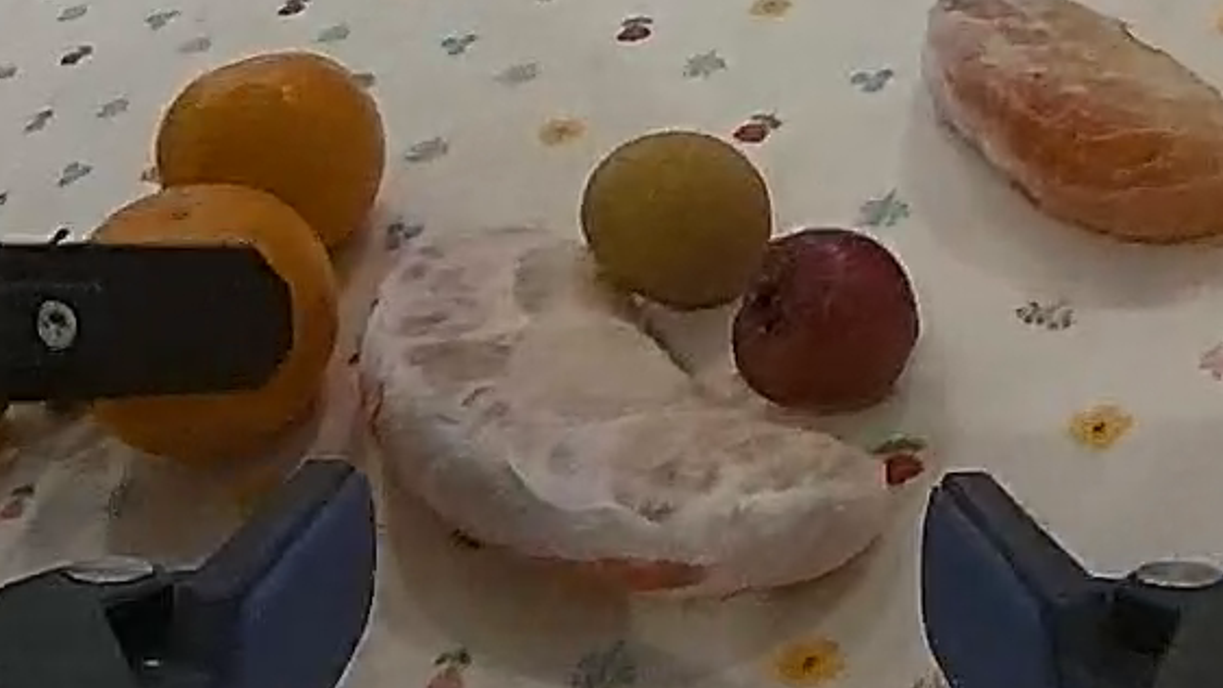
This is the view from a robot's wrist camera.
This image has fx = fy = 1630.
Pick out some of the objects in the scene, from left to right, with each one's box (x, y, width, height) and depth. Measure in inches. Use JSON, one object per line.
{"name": "small orange fruit", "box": [94, 183, 245, 283], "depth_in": 8.4}
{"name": "small orange fruit", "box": [155, 52, 230, 198], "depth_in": 9.8}
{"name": "peeled citrus segment", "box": [361, 229, 531, 365], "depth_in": 7.9}

